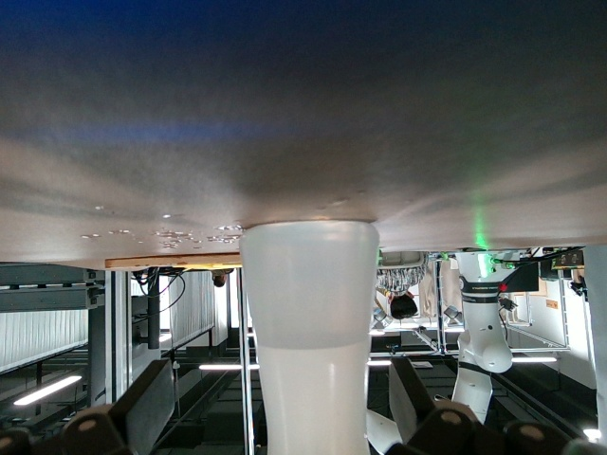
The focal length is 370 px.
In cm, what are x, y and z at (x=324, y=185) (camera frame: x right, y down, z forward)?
(0.5, -1.2, 9.8)

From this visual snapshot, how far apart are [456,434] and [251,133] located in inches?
3.67

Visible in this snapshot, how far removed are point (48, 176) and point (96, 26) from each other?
62 mm

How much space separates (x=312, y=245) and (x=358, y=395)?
75 mm

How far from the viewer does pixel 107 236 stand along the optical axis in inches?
8.58

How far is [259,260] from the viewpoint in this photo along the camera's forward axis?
0.557 ft

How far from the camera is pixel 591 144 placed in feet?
0.228

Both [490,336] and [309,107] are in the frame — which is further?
[490,336]

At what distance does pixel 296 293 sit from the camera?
0.529 ft

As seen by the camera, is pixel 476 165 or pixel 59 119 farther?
pixel 476 165

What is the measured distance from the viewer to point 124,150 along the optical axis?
0.063 m

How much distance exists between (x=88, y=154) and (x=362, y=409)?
162mm

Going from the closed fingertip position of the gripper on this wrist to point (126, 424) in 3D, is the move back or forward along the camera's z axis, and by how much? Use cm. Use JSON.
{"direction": "back", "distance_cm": 5.2}

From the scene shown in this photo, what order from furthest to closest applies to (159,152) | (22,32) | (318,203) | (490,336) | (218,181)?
(490,336) → (318,203) → (218,181) → (159,152) → (22,32)

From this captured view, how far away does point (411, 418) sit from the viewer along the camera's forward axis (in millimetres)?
116

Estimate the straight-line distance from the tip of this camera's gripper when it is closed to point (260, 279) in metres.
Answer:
0.039

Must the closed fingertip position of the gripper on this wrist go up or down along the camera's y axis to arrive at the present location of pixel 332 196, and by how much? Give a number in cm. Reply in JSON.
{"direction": "up", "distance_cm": 7.0}

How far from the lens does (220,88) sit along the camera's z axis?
4.3 cm

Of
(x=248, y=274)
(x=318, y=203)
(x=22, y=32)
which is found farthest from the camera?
(x=248, y=274)

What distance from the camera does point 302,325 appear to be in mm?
161

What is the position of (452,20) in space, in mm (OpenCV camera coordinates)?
(13, -18, 32)

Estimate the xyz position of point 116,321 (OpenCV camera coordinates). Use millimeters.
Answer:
(-408, 200, 784)

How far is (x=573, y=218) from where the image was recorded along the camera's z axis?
0.226 metres

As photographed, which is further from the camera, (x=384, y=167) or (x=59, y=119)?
(x=384, y=167)

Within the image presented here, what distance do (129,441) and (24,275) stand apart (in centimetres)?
97.4

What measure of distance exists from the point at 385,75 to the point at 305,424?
0.157m

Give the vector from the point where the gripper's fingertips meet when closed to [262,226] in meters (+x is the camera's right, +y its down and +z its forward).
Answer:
(-0.010, -0.061, 0.009)
